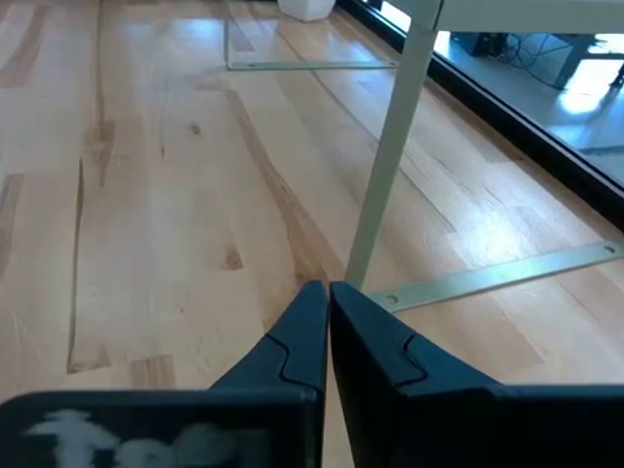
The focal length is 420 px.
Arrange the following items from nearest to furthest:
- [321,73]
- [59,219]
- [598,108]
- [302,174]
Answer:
[59,219] < [302,174] < [321,73] < [598,108]

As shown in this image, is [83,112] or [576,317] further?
[83,112]

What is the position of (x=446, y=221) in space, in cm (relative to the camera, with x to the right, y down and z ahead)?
(9.2, -0.9, 29.3)

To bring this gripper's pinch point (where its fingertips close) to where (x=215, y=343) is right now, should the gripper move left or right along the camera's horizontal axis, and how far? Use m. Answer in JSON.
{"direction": "left", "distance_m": 0.052}

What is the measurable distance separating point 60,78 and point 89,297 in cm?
26.5

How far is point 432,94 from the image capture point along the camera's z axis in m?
0.453

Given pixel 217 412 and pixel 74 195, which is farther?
pixel 74 195

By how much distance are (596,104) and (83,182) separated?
320.4cm

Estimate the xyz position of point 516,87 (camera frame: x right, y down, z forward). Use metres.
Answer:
(1.315, -0.943, 2.753)

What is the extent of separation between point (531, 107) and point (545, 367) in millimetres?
2745

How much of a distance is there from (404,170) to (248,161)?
122mm

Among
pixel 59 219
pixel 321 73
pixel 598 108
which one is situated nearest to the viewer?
pixel 59 219

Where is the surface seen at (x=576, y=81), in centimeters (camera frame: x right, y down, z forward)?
(183.8, -106.4, 298.4)

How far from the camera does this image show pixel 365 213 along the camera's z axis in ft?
0.622

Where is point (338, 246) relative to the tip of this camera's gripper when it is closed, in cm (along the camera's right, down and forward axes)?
(1.0, -1.1, 15.0)

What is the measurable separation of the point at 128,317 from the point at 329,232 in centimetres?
12.8

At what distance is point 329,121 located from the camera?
1.244ft

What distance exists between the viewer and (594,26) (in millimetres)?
159

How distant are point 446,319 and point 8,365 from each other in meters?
0.210

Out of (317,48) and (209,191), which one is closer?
(209,191)

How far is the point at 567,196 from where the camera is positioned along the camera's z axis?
1.101 ft

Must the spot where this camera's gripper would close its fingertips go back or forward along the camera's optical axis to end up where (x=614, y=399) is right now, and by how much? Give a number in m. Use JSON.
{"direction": "back", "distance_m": 0.073}

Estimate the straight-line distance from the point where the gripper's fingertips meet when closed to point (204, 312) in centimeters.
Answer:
11.8

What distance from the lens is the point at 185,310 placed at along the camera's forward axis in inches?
8.23

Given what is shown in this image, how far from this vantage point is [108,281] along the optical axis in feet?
0.704

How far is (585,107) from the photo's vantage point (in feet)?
8.681

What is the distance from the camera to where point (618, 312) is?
0.250m
